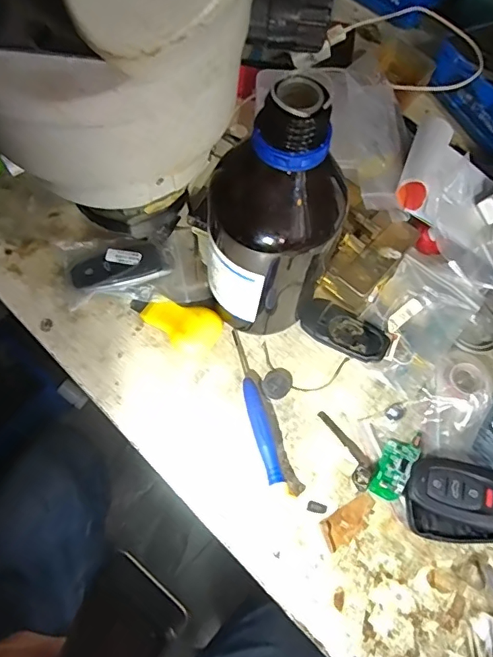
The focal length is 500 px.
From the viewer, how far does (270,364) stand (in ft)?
1.190

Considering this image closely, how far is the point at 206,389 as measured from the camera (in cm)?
35.2

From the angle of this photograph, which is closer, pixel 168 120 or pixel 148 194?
pixel 168 120

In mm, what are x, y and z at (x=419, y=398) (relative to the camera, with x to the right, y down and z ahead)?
(124, 50, 356)

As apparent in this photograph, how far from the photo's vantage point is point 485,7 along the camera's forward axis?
0.492 meters

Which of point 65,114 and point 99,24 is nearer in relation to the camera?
point 99,24

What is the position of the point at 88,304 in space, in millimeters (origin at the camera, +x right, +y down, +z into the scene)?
(-117, -18, 367)

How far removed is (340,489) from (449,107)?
1.197ft

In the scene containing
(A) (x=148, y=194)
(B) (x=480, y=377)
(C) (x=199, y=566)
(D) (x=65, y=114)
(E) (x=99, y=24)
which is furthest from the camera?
(C) (x=199, y=566)

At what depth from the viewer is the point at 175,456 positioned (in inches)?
13.14

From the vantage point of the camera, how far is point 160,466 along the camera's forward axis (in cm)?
32.8

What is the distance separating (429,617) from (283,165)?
280 mm

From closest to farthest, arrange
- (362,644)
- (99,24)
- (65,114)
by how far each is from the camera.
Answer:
(99,24) < (65,114) < (362,644)

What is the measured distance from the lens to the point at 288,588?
1.003 ft

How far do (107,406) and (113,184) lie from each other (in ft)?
0.617

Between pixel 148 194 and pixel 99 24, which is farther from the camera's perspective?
pixel 148 194

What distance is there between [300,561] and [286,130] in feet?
0.826

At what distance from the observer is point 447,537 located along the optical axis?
0.320 meters

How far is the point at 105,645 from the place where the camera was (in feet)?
0.670

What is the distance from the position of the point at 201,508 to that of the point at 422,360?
7.33 inches

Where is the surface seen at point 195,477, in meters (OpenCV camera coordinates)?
(-0.034, 0.098, 0.328)

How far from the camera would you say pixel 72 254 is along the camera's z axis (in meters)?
0.368
